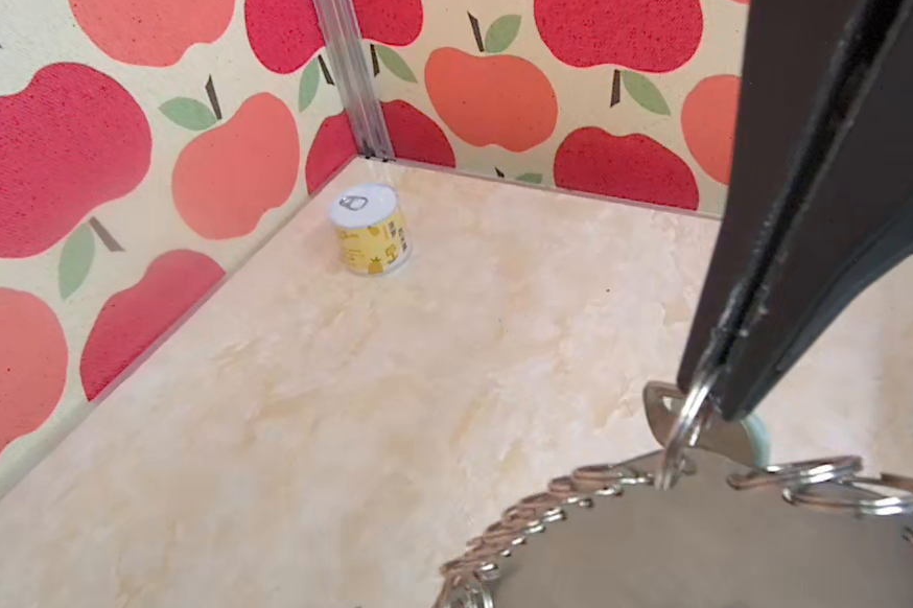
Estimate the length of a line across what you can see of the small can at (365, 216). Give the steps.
True span ≈ 9.0 cm
Endpoints: (358, 186), (380, 273)
Span in the image = √((380 - 358)² + (273 - 186)²) = 90 px
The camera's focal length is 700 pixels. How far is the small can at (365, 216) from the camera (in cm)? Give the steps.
Distance from the camera = focal length × true span / span in the image = 700 × 9.0 / 90 = 70.0 cm
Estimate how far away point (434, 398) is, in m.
0.61
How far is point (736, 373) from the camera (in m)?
0.12
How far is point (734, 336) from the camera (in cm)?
12.1
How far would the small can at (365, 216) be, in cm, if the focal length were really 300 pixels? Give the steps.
Distance from the camera = focal length × true span / span in the image = 300 × 9.0 / 90 = 30.0 cm
